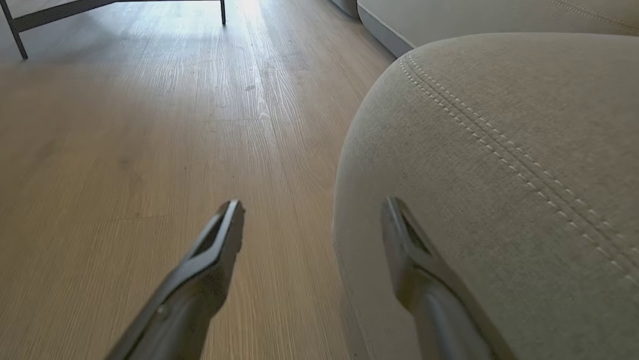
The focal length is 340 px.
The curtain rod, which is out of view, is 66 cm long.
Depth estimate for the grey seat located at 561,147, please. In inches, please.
6.2
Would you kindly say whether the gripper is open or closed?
The gripper is open.
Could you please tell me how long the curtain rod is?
The curtain rod is 66 cm long.
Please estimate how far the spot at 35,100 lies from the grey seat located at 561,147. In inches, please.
41.3
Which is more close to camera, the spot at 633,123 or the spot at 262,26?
spot at 633,123
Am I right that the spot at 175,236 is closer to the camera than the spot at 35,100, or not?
yes
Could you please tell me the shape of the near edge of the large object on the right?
Rounded and smoothly curved
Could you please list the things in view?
Gripper fingers, wood-look floor, stitched upholstered furniture, dark thin legs
